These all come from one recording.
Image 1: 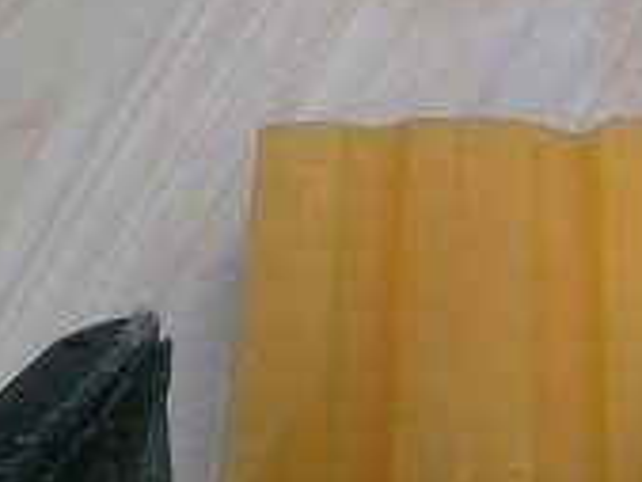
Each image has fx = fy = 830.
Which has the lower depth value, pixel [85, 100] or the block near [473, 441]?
block near [473, 441]

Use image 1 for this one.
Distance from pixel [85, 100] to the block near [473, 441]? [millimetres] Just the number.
121

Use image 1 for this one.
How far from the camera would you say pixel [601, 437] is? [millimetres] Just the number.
110

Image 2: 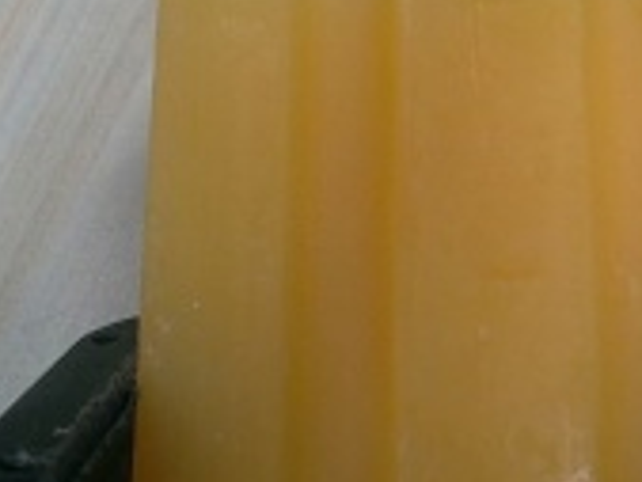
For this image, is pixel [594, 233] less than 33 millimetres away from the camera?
no

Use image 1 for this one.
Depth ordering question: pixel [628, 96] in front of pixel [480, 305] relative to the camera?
no

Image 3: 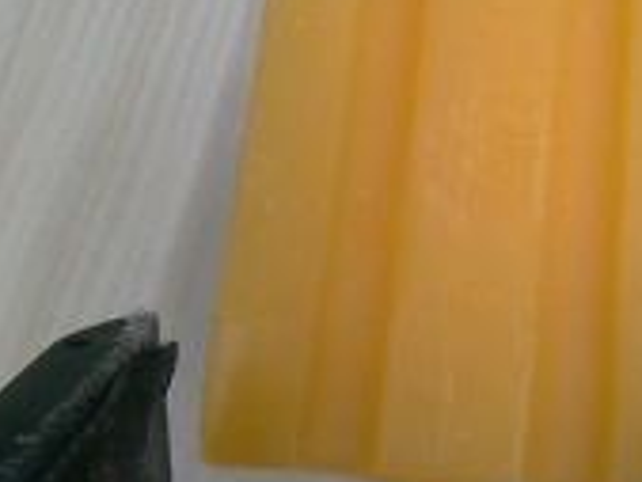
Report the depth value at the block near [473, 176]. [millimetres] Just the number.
114

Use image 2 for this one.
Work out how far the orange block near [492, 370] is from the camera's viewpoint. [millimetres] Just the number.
69

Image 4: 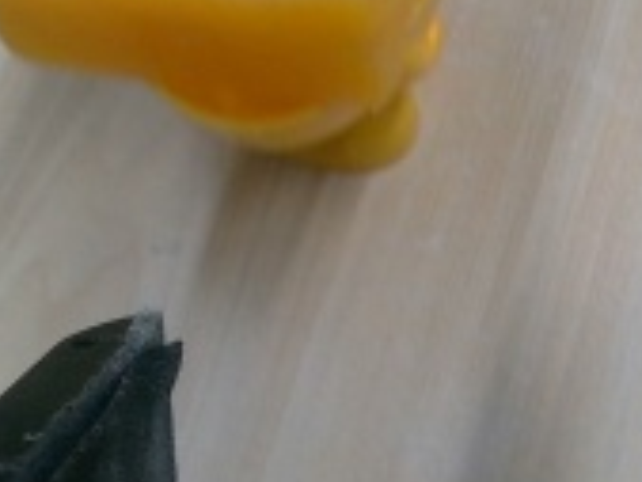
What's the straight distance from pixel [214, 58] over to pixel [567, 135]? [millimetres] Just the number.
100

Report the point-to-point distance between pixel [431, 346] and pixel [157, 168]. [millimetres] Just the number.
82

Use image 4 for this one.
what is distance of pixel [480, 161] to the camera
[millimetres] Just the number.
200

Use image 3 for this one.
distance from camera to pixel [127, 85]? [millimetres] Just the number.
235

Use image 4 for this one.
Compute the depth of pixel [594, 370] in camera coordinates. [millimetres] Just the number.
175

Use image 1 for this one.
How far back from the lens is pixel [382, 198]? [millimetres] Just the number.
130

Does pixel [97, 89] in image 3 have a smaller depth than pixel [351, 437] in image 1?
no

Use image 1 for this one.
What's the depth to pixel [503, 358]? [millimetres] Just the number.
117

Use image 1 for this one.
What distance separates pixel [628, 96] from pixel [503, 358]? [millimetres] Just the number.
77

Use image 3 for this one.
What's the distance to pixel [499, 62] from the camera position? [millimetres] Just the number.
118

